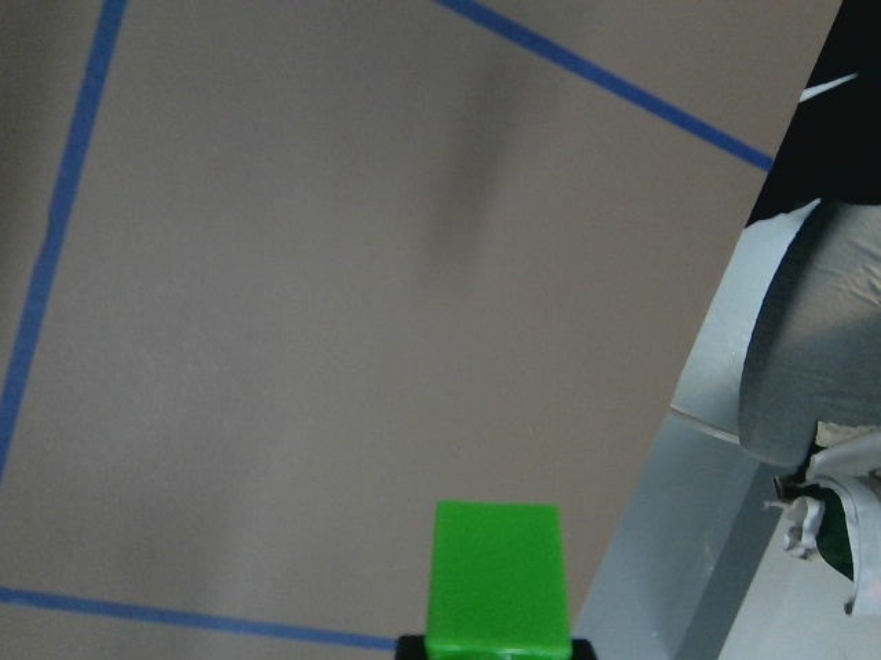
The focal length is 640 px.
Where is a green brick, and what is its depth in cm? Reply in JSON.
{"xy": [497, 601], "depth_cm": 13.9}
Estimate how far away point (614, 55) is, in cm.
38.7
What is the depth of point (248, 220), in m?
0.35
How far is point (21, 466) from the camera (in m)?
0.35
